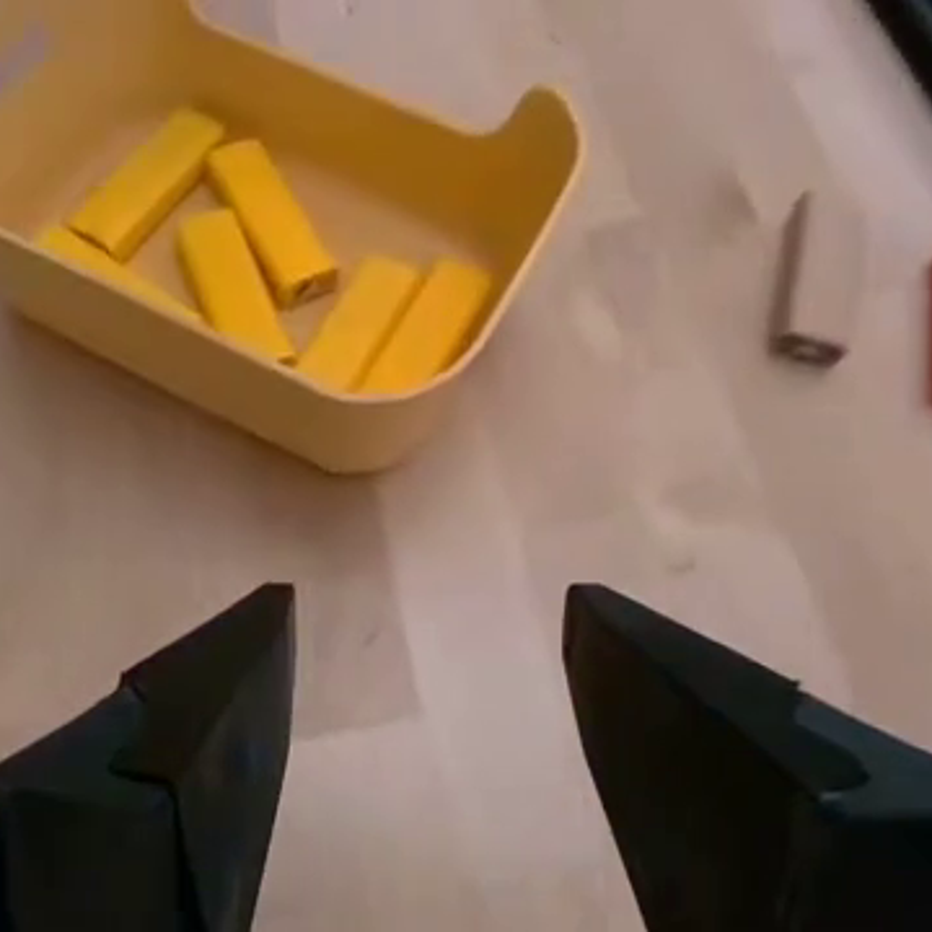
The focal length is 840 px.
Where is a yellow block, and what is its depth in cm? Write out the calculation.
Location: (151, 182)
Endpoints: (127, 159), (178, 204)
Apparent size = √((178 - 127)² + (204 - 159)²) = 68 px
Physical size ≈ 2.6 cm
Distance from the camera = focal length · physical size / apparent size = 840 · 2.6 / 68 = 32.1 cm
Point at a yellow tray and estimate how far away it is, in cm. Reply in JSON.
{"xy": [19, 115], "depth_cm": 30.1}
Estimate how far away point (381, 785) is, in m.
0.250
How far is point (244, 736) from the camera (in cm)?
7.4
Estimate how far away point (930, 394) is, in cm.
31.9
